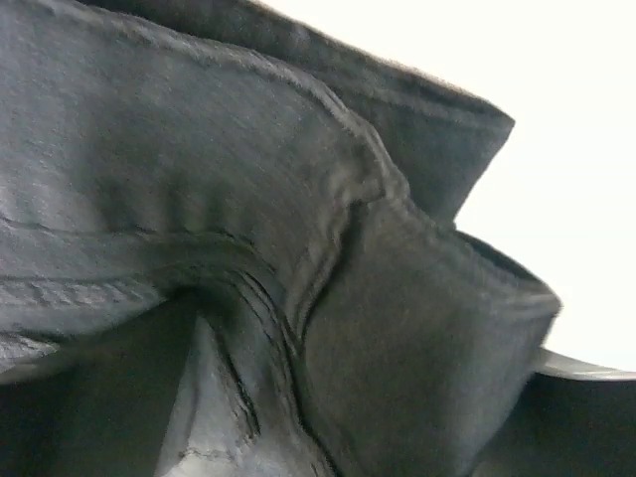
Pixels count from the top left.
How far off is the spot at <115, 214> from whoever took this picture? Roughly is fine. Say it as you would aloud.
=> Five inches
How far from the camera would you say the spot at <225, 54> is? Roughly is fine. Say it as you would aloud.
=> Four inches
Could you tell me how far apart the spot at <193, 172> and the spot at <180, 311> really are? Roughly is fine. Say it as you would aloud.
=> Two inches
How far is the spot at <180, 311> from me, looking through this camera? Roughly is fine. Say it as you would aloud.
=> Five inches
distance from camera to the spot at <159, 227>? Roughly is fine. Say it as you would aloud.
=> Five inches
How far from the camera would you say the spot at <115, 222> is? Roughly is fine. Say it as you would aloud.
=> Five inches
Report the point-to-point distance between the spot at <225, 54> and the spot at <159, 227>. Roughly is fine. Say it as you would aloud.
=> Two inches
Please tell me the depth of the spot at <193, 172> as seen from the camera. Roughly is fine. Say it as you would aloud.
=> Four inches
